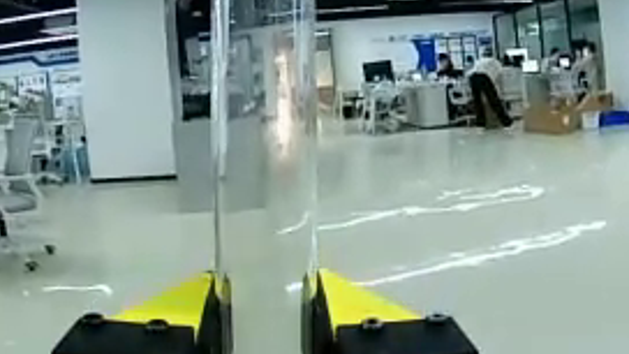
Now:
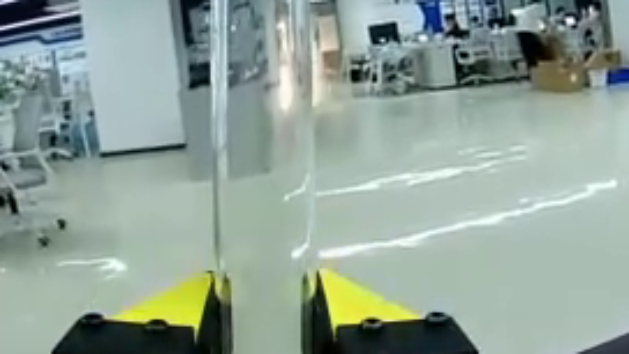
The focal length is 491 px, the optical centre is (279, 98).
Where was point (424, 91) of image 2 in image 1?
[416, 130]
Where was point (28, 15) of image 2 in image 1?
[25, 35]
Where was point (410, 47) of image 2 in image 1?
[403, 85]
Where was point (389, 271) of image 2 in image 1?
hidden
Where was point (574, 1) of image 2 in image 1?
[569, 42]
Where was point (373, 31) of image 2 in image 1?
[367, 68]
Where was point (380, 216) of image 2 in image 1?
[368, 255]
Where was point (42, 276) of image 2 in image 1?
[29, 300]
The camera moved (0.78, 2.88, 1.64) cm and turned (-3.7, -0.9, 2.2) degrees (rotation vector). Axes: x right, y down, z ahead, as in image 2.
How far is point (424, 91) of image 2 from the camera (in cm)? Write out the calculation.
Same point in image 1: (416, 130)
Lens distortion: small
With the camera's turn undone = (416, 130) rotated by (3.7, 0.9, -2.2) degrees = (425, 93)
Shift in y = 93 − 91 = 2 px, too small to triangulate
Depth by eye ≈ 574.9 cm
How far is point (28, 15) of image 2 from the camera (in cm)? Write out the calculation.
Same point in image 1: (25, 35)
Lens distortion: too large to triangulate
Depth by eye ≈ 524.9 cm
